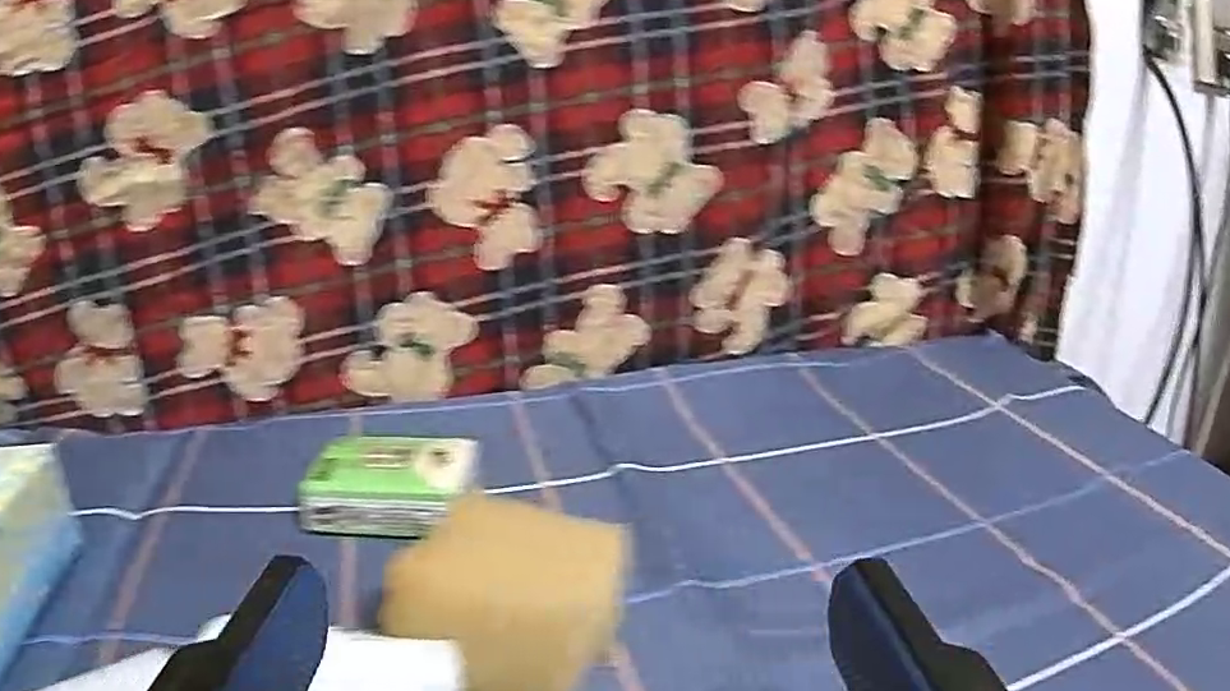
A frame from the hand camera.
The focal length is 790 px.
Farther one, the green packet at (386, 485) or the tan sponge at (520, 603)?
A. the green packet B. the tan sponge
A
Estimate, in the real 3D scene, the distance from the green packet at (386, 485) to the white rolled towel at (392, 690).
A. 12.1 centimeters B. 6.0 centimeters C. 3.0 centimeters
A
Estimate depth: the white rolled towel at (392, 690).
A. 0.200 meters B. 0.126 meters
A
